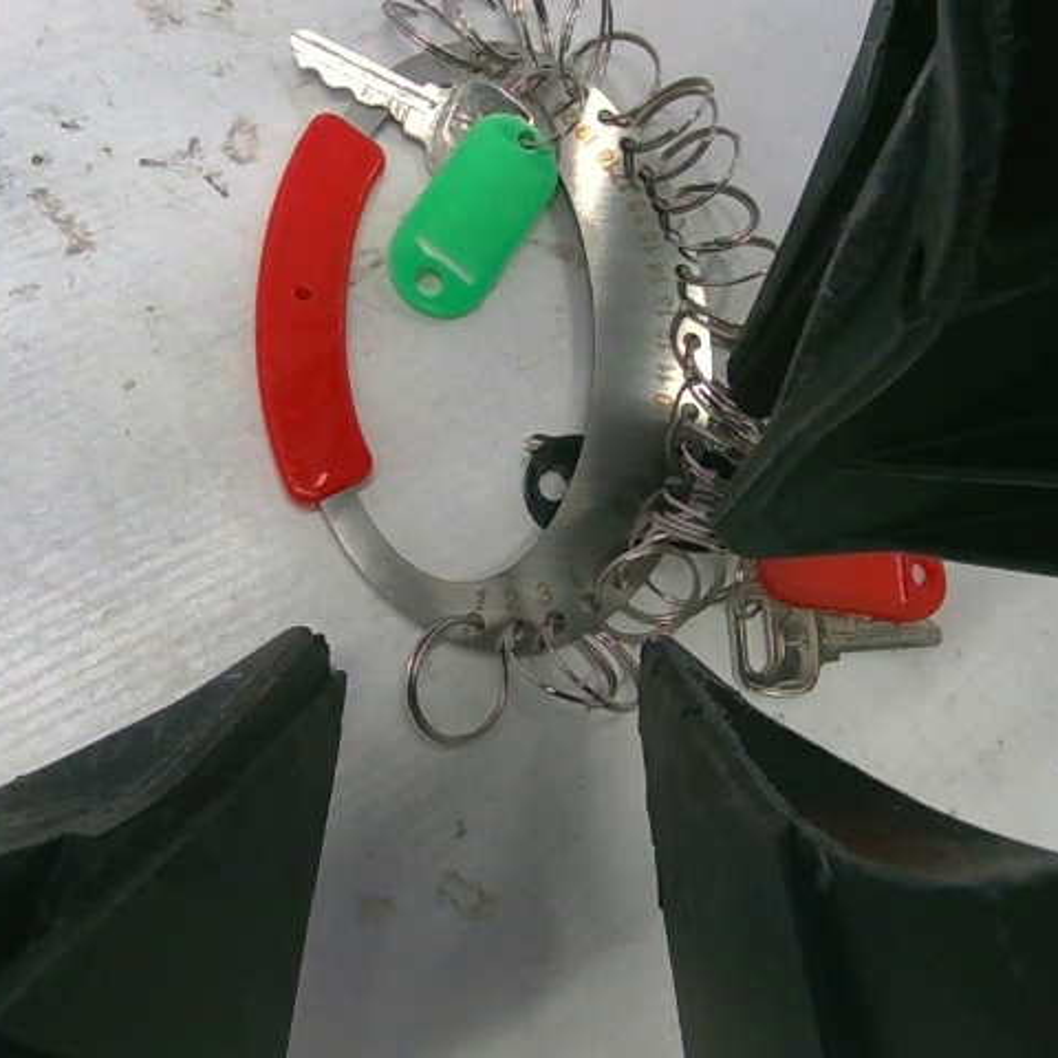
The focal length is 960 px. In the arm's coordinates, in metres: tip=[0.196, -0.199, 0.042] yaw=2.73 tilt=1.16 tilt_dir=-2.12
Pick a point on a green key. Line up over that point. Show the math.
Green key: at (470, 219)
Where the gripper would land: (435, 672)
Offset right in the image ≈ 0.003 m
Offset up in the image ≈ 0.092 m
Image right, in the arm's axes = (cos(yaw), sin(yaw)) = (cos(2.73), sin(2.73)) = (-0.916, 0.400)
Image up, in the arm's axes = (-sin(yaw), cos(yaw)) = (-0.400, -0.916)
Move = offset right × image right + offset up × image up = 0.003 × (-0.916, 0.400) + 0.092 × (-0.400, -0.916) = (-0.040, -0.083) m
Goal = tip + move = (0.196, -0.199) + (-0.040, -0.083) = (0.156, -0.282) m
Length of the move = √((-0.040)² + (-0.083)²) = 0.092 m
Lined up before moving (within 0.02 m)? 0.092 ≥ 0.02, so no
